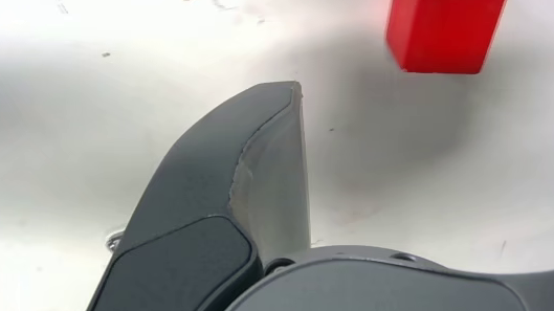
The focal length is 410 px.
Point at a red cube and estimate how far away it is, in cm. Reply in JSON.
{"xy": [446, 9], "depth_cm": 17.8}
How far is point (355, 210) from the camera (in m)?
0.305
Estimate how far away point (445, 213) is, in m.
0.310
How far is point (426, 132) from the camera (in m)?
0.265
